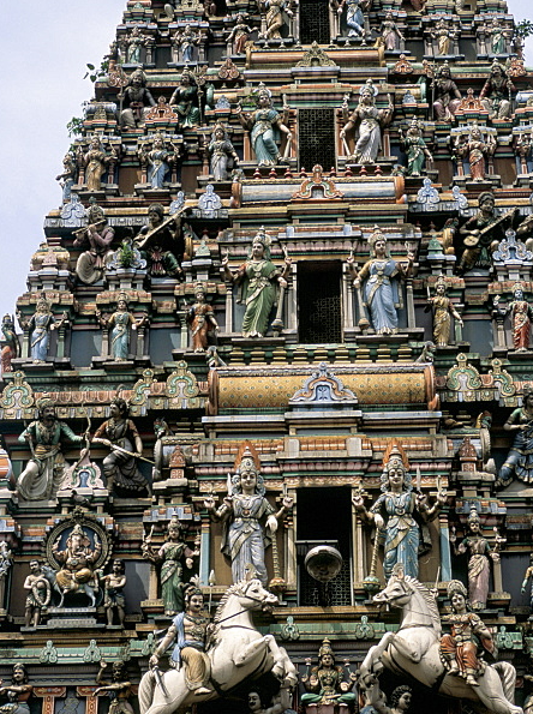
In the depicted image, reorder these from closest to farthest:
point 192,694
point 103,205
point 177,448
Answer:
point 192,694 → point 177,448 → point 103,205

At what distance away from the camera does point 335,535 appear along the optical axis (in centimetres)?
3181

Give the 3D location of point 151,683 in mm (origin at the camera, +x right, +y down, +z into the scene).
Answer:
(-1987, 5667, 27776)

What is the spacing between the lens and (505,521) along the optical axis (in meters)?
31.9

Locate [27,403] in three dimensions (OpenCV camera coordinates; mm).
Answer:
(-5048, 987, 33807)

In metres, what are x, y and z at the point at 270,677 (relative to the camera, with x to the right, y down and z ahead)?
(0.07, 5.59, 27.86)

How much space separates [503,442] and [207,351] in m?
6.59

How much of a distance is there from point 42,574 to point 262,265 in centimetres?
826

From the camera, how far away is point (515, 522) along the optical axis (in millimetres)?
32023

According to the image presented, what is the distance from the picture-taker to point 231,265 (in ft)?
114

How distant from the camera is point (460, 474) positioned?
31760 millimetres

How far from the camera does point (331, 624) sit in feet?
96.9

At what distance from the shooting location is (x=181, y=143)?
39.2 meters

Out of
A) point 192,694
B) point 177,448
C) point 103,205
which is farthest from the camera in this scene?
point 103,205

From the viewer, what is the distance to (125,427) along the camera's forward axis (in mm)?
33422

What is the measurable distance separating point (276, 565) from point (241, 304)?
6969 millimetres

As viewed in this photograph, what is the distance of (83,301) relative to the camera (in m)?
36.2

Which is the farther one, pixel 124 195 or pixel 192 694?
pixel 124 195

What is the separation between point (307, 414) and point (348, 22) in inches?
535

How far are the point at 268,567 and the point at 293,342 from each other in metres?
5.80

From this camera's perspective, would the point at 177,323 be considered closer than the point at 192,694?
No

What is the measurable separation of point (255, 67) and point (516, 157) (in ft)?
23.0
